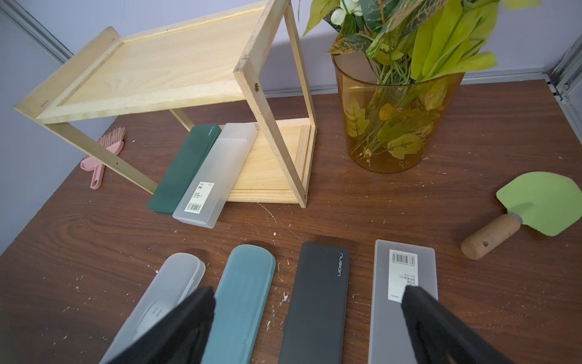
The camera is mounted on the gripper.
To aim at the frosted grey case at (391, 345), where should the TCP go, across and up or down, in mm? A rough figure will do.
=> 99 millimetres right and 158 millimetres down
How distant is the labelled frosted case at (201, 205) from the gripper fingertips, in mm? A rough figure will do.
=> 312 millimetres
How much lateral travel brings the tool tip in line with the wooden handle at (502, 228), in mm? A rough figure will do.
=> 248 millimetres right
